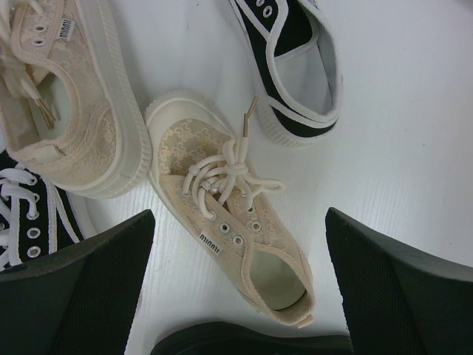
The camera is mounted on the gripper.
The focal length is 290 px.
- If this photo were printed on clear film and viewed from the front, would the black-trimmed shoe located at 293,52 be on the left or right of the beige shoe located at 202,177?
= right
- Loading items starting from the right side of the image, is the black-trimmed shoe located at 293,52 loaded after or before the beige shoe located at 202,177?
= before
